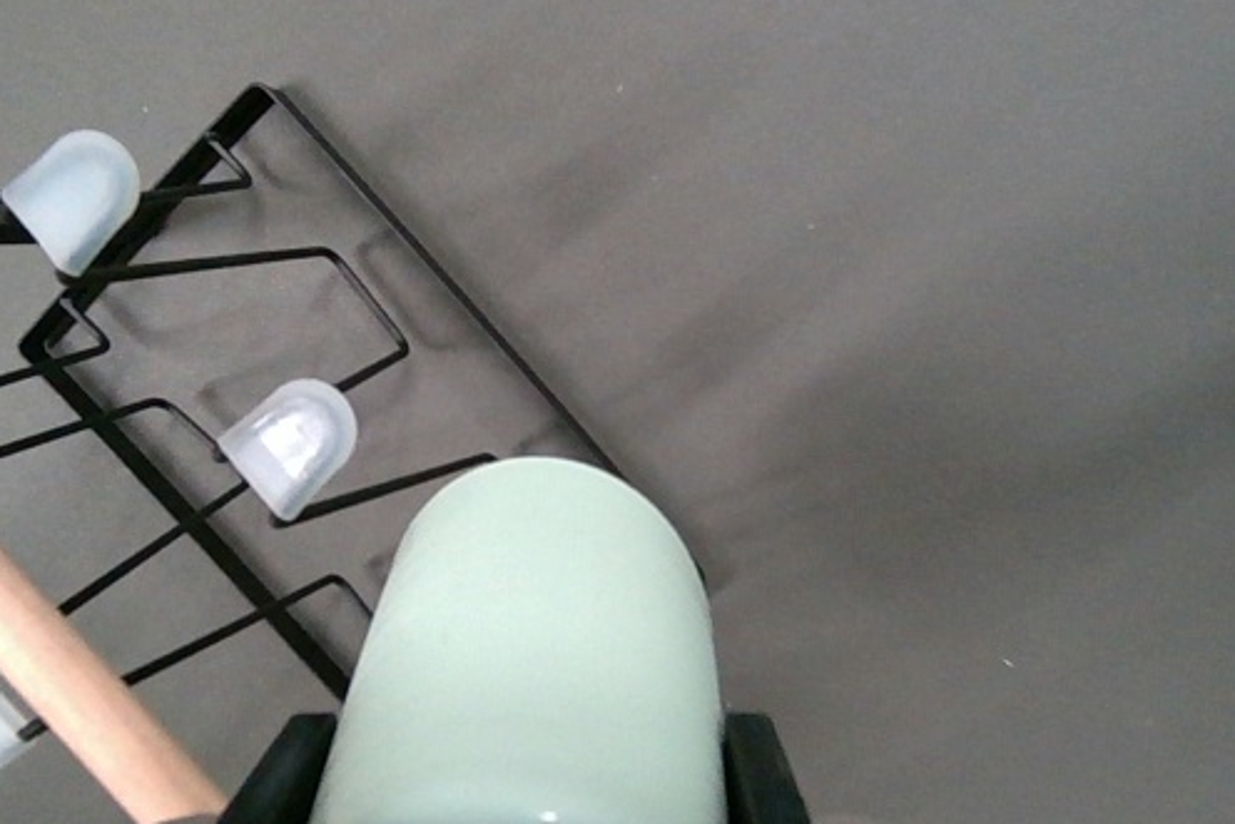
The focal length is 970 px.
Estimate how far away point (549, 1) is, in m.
0.31
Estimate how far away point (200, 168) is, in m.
0.33
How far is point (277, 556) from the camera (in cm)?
34.9
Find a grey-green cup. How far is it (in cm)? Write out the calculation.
Pixel: (521, 705)
Opposite edges: (332, 741), (720, 741)
Span in pixels = 720 - 332 = 388 px
Real span ≈ 5.5 cm
Depth = focal length × real span / span in pixels = 970 × 5.5 / 388 = 13.8 cm
